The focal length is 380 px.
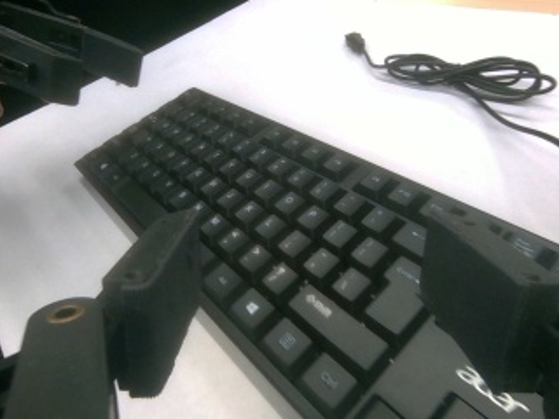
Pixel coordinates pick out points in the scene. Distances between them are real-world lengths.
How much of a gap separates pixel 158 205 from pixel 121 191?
0.040 meters

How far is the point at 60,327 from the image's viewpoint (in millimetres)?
61

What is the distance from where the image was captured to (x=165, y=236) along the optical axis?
8.3 centimetres

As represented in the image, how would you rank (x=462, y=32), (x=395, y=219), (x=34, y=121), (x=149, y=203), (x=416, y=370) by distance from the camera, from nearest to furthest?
1. (x=416, y=370)
2. (x=395, y=219)
3. (x=149, y=203)
4. (x=462, y=32)
5. (x=34, y=121)

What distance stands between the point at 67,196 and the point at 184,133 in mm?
110

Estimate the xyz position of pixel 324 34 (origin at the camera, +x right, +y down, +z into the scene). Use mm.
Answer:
(50, -199, 430)

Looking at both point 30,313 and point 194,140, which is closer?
point 30,313

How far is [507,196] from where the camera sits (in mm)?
215

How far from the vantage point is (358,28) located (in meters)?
0.421

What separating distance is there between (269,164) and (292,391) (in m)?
0.143

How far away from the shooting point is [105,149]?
312mm

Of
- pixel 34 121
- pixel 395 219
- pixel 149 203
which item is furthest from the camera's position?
pixel 34 121

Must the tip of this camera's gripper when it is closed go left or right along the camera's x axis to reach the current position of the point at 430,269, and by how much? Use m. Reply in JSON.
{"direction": "right", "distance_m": 0.029}

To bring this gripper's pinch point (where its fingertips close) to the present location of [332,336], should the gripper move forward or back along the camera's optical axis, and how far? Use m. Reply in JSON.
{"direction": "forward", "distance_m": 0.046}

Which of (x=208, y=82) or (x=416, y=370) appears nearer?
(x=416, y=370)

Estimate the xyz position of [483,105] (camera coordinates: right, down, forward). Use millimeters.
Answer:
(145, -74, 270)

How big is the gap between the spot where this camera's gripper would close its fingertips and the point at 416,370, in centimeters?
7.8

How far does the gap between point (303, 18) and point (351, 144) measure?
10.95 inches

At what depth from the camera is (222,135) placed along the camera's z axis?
0.286 meters

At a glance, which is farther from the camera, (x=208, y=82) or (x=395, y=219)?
(x=208, y=82)

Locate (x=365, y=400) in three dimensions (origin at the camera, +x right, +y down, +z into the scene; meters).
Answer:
(0.032, 0.071, 0.140)

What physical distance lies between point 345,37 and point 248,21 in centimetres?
17.4

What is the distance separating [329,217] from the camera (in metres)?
0.203

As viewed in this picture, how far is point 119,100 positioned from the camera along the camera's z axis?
0.416 metres

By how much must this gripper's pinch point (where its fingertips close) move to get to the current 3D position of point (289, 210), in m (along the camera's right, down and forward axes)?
(-0.003, -0.006, 0.101)

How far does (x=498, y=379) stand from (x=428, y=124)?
0.770 ft

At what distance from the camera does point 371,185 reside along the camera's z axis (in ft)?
0.693
